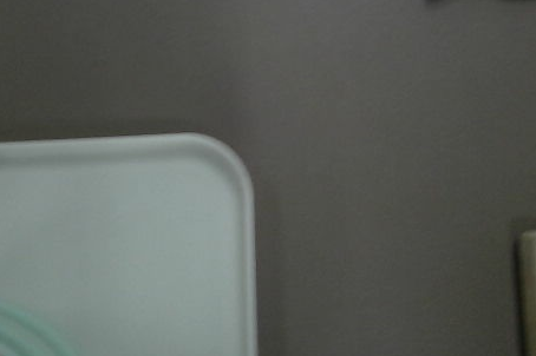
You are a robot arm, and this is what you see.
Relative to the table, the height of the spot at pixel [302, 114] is 0mm.
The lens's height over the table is 292mm.
